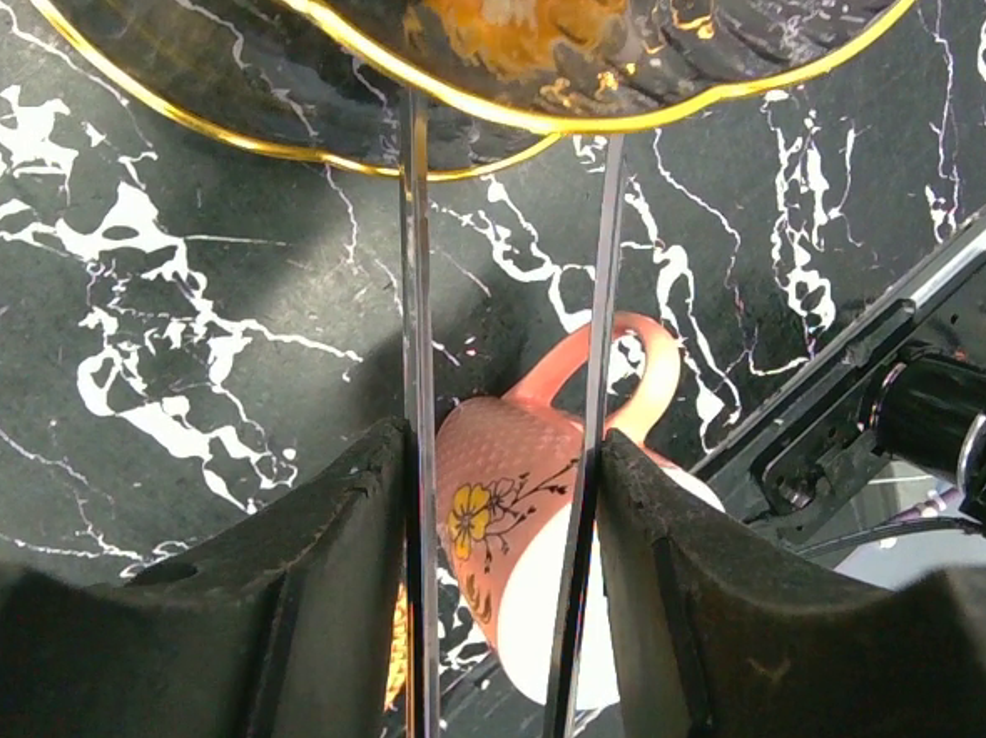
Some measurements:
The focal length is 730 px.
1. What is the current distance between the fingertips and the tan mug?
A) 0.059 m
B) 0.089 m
B
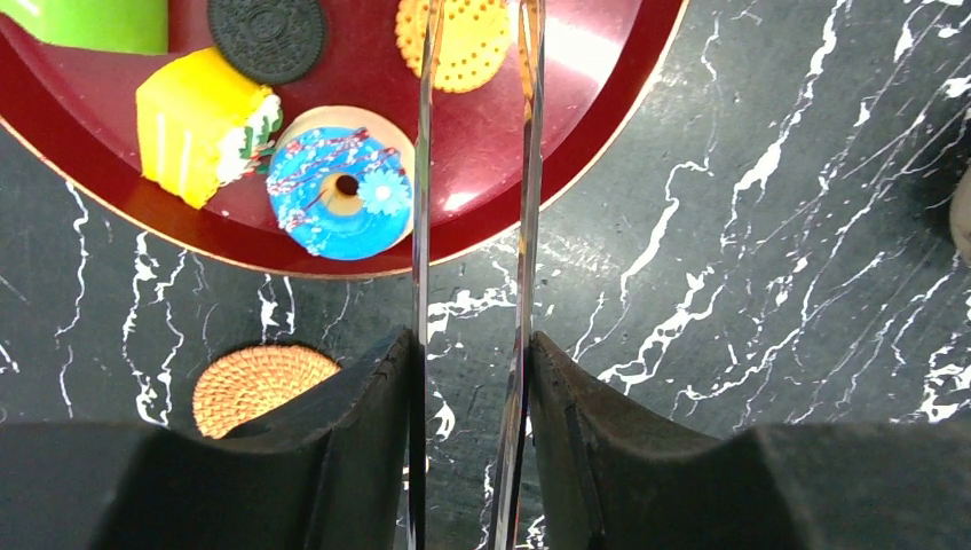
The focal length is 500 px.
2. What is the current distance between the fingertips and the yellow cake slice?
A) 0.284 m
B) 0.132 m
B
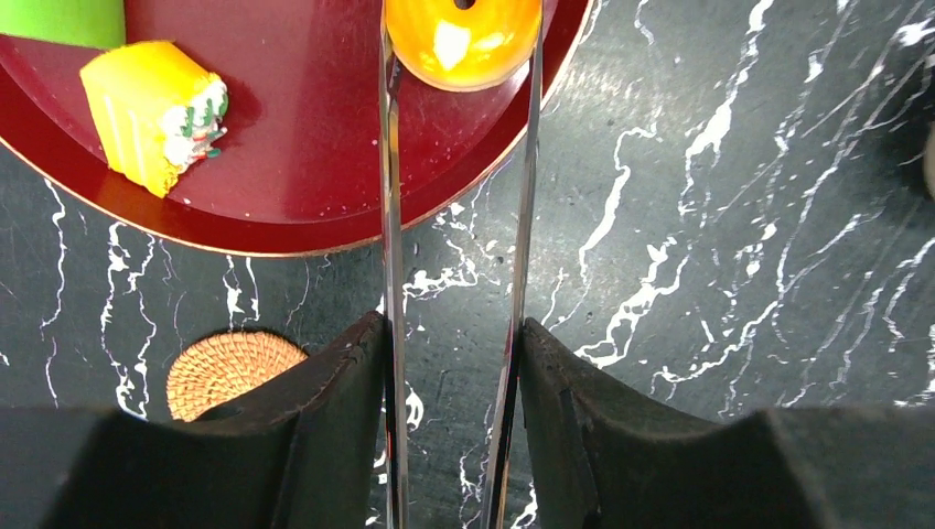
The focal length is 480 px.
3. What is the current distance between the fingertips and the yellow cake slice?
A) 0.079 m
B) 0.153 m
B
